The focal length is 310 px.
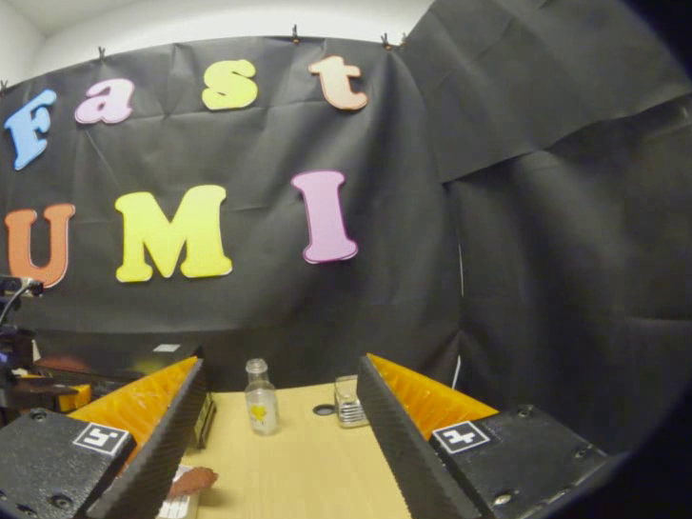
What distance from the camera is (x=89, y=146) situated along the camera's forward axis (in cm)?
69.5

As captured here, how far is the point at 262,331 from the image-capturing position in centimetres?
85.6

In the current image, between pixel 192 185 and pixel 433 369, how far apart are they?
3.540 ft

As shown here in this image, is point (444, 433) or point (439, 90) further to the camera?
point (439, 90)

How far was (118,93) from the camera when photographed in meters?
0.72

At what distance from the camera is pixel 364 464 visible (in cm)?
42.4

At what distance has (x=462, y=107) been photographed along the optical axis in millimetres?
821

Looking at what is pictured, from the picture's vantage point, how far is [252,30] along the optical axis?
35.98 inches

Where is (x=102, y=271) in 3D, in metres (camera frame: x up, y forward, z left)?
(-0.055, 0.709, 0.723)

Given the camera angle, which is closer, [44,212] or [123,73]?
[44,212]

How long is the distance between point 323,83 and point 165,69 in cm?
61.1

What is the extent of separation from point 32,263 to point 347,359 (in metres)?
1.12

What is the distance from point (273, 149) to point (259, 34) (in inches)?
26.28

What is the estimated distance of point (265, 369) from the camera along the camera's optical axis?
0.54 m

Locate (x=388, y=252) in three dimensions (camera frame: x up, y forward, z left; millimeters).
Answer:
(23, 982, -139)

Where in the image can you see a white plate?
[179, 510]

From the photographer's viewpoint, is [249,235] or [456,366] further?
[456,366]

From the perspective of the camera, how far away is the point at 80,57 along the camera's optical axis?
0.66 m
